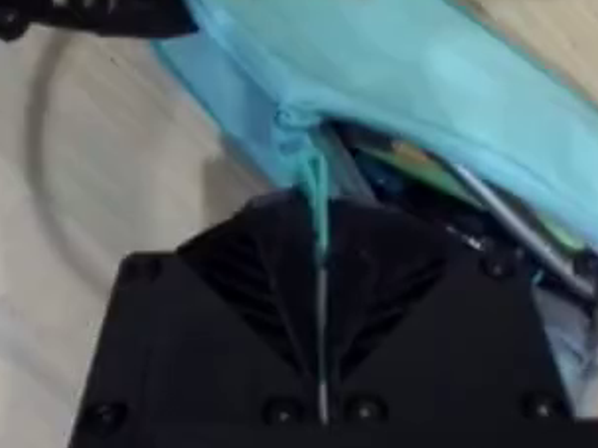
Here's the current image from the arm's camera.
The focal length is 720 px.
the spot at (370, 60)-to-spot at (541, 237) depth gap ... 3.4 centimeters
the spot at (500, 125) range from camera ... 21.2 centimeters
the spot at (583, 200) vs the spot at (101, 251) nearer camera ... The spot at (583, 200)
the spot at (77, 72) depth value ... 28.4 centimeters
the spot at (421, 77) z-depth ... 21.4 centimeters
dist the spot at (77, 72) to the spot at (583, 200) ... 19.4 centimeters
